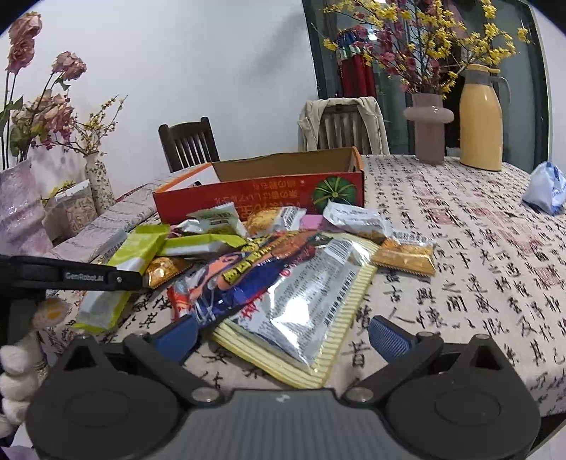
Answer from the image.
1. distance from camera to the yellow thermos jug seen at (x=481, y=120) in mm? Return JSON.
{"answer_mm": 496}
2. What distance is there between the yellow thermos jug seen at (x=481, y=120) and the jacket seen at (x=373, y=120) in mm? Return JSON.
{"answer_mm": 909}
3. More than 200 millimetres between the camera and the dining table seen at (x=478, y=226)? Return JSON.
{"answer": true}
4. Estimate the distance that separates pixel (x=171, y=218) and the dining table seen at (x=478, y=226). Report lengths in mm. Return JSON.
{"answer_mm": 472}
5. If I'm looking through this camera, how far away is the jacket seen at (x=373, y=120) in mm? Return JSON.
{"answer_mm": 1309}
6. Find the real distance, not the image one, between pixel (x=443, y=98) and pixel (x=222, y=50). Report lengths in mm. Return JSON.
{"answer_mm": 1639}
